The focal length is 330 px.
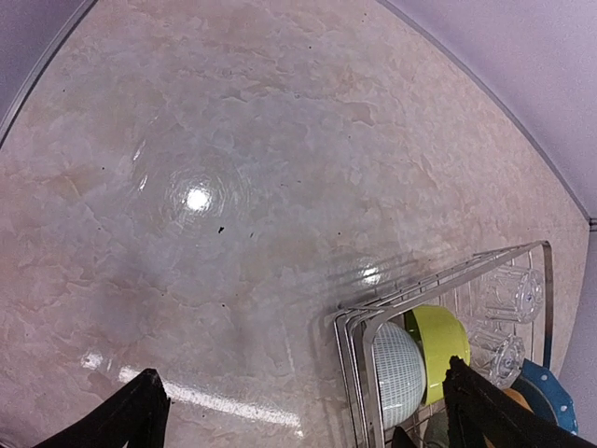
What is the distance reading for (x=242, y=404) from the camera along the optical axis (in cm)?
30.1

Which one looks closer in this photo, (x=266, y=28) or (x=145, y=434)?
(x=145, y=434)

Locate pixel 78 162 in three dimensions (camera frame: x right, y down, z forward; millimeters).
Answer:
(-203, -57, 253)

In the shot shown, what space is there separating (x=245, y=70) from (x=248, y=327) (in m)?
0.26

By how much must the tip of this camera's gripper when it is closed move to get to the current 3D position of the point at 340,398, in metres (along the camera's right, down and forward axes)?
(0.047, 0.150, 0.250)

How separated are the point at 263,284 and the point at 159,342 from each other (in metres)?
0.12

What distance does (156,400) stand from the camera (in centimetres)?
8.8

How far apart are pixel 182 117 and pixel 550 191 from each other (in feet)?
2.27

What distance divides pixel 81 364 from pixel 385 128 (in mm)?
420

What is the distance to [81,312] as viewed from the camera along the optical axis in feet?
0.82

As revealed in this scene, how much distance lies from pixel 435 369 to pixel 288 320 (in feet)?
0.50

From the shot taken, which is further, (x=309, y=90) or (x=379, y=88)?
(x=379, y=88)

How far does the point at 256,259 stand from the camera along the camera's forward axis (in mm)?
314

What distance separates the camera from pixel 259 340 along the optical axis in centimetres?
31.2

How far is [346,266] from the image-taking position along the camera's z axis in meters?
0.35

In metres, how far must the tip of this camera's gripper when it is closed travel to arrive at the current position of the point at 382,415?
0.19

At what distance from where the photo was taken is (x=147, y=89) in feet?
0.91

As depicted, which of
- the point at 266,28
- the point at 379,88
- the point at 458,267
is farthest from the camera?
the point at 458,267

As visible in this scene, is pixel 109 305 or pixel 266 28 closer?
pixel 109 305

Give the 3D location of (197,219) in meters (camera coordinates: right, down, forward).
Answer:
(-0.094, -0.004, 0.295)

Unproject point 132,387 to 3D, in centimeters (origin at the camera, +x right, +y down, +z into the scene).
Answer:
(-4.8, 4.7, 7.8)

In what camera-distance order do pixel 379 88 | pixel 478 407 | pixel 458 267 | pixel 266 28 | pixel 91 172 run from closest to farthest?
pixel 478 407
pixel 91 172
pixel 266 28
pixel 379 88
pixel 458 267

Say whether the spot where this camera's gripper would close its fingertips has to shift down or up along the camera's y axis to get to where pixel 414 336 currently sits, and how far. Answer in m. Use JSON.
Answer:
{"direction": "down", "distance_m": 0.053}

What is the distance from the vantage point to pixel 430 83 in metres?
0.42

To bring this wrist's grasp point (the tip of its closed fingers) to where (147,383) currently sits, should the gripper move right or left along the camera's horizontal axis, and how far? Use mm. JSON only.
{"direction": "left", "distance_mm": 47}

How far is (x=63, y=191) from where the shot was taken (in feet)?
0.81

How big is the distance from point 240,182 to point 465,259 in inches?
12.84
